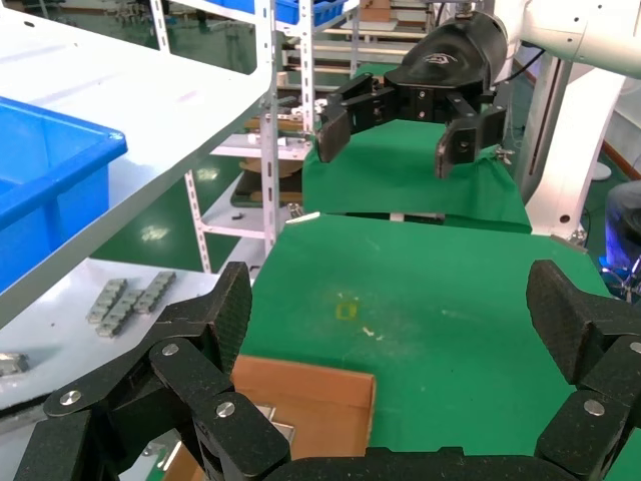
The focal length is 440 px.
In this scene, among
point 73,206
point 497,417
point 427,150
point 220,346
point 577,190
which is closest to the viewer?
point 220,346

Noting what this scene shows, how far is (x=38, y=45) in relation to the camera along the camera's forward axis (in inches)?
28.26

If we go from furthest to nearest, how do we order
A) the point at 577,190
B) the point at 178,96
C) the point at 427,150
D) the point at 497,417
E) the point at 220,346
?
the point at 577,190, the point at 427,150, the point at 178,96, the point at 497,417, the point at 220,346

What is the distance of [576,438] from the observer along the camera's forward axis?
73mm

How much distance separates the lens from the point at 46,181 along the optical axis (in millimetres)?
305

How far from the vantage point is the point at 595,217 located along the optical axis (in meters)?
2.521

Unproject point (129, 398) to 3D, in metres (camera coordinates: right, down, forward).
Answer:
(-0.043, 0.036, 0.102)

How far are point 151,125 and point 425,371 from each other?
0.467 meters

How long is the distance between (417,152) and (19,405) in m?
1.137

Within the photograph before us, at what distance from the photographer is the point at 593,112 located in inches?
63.70

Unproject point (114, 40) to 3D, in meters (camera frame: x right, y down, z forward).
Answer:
(-0.352, -0.345, 0.783)

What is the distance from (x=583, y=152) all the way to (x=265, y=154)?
1.481m

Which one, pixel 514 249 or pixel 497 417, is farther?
pixel 514 249

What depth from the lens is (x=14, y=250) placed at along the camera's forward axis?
291 mm

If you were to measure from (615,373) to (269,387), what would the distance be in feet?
1.606

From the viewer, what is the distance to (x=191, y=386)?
0.096 m

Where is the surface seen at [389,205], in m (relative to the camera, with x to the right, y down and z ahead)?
(0.233, -0.116, 1.452)

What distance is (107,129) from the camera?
375 millimetres

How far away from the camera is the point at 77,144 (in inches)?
14.88

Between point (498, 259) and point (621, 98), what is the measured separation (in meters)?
3.423

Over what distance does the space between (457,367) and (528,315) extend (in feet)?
0.567

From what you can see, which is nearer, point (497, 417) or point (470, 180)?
point (497, 417)

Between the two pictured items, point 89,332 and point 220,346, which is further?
point 89,332
